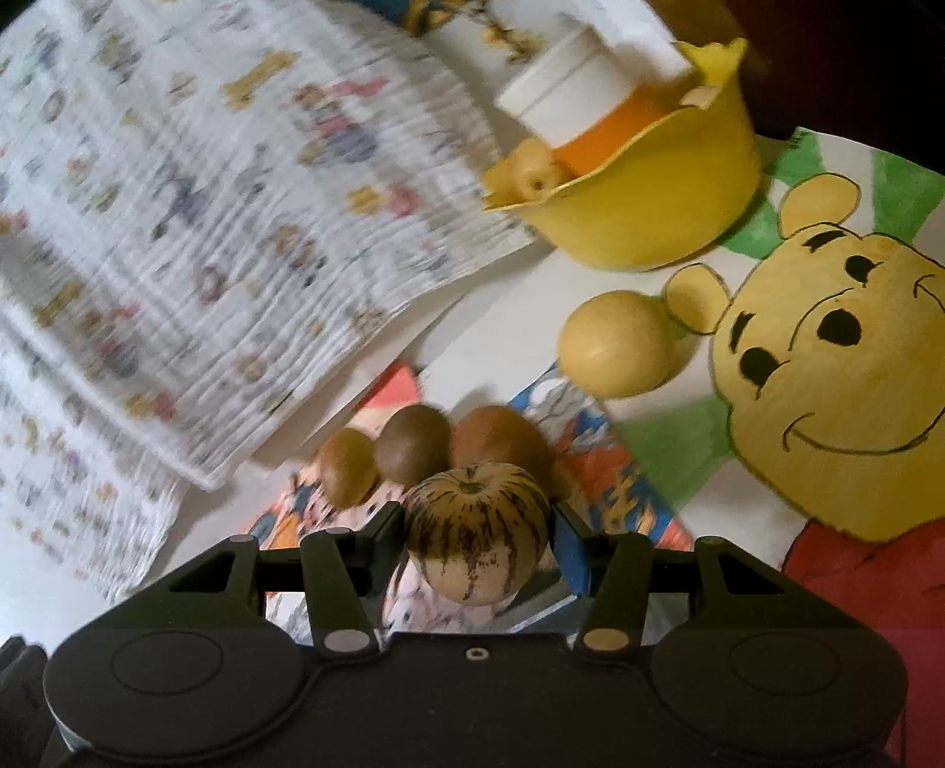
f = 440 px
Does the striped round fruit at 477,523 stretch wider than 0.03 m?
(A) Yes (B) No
(A) Yes
